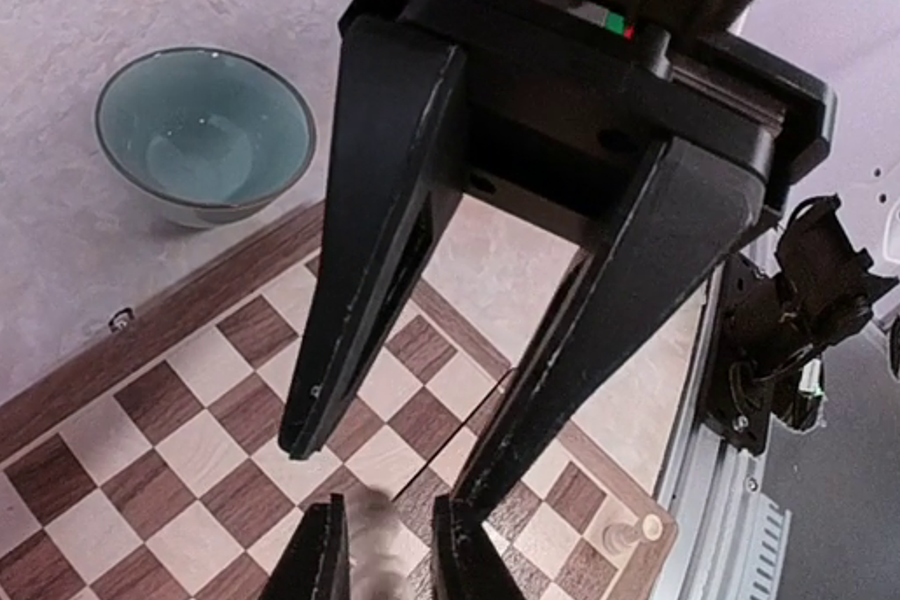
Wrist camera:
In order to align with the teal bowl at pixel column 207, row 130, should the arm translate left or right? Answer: left
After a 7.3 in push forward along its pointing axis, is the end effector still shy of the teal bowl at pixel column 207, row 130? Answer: yes
